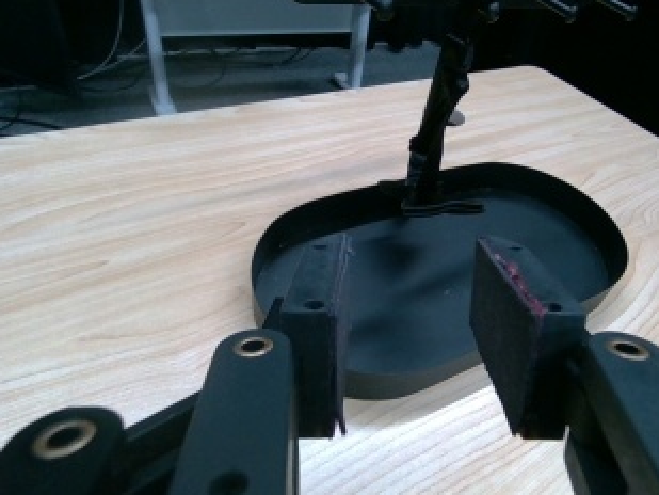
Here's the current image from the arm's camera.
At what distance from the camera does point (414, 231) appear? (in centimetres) 37.2
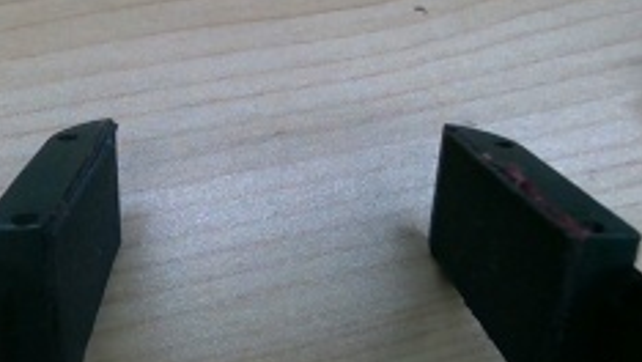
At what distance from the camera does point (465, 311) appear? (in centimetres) 10.9
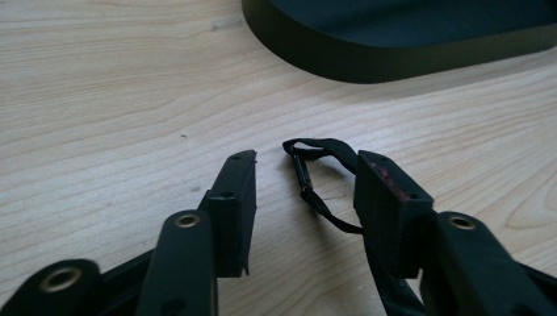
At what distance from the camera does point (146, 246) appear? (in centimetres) 12.0
